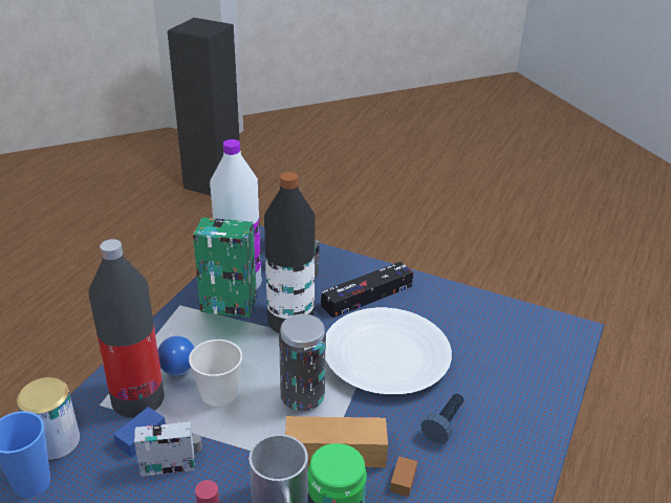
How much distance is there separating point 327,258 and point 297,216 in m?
0.35

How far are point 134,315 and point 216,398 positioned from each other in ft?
0.71

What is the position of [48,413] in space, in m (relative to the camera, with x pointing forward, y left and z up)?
(1.076, 0.419, -0.237)

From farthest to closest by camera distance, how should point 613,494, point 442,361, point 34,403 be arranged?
1. point 613,494
2. point 442,361
3. point 34,403

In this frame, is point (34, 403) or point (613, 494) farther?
point (613, 494)

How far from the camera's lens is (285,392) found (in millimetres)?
1216

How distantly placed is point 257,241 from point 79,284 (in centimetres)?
138.3

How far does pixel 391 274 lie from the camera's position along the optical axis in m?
1.49

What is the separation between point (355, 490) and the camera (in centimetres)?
96.6

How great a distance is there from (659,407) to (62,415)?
174.4 centimetres

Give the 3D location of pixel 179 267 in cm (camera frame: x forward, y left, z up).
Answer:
(269.4, 56.5, -5.9)

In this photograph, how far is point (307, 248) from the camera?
1.29 m

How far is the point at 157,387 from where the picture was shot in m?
1.21

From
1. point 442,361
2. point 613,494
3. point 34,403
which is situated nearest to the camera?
point 34,403

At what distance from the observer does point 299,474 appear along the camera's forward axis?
1.01 m

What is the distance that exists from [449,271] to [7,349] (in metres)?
1.51

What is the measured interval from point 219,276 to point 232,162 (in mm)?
210

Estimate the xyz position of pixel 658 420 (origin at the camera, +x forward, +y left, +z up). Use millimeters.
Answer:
(2156, -908, -476)

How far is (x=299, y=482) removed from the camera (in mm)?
1025

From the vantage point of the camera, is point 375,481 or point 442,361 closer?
point 375,481

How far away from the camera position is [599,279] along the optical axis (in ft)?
8.87

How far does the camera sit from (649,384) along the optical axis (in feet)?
7.47
